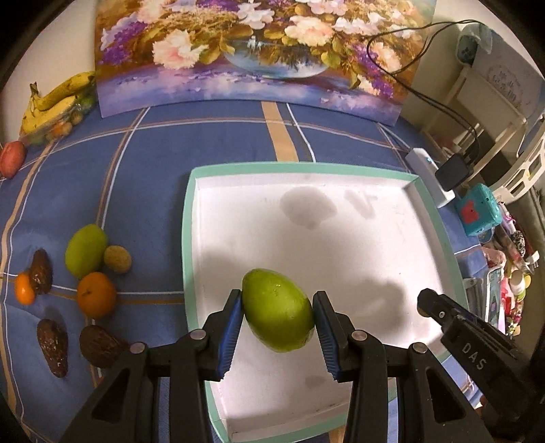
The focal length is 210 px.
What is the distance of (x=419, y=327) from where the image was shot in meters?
0.175

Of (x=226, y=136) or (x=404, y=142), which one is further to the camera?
(x=404, y=142)

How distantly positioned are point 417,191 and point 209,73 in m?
0.354

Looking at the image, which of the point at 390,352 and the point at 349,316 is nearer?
the point at 390,352

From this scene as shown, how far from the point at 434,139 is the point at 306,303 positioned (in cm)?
61.4

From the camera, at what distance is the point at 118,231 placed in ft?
0.519

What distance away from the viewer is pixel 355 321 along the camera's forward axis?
0.167 metres

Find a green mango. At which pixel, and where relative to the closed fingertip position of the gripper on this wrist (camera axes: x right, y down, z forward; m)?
(277, 318), offset (0.001, 0.004, -0.033)

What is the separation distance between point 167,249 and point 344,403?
0.206 metres

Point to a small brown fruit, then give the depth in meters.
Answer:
(117, 258), 0.136 meters

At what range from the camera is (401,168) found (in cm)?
29.4

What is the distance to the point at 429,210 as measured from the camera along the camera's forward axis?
227 mm

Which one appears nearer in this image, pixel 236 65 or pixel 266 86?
pixel 236 65

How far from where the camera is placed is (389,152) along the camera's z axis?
1.005 feet

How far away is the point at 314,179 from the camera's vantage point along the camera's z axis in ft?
0.702

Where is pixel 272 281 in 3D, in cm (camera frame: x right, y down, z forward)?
(-0.1, 2.2, 10.7)

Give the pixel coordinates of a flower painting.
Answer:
[258, 51]

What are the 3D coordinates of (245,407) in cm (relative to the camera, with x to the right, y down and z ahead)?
(-2.3, 12.9, 12.2)

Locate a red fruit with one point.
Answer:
[12,158]

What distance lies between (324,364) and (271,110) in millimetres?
336

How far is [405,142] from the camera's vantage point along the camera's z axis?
349 mm
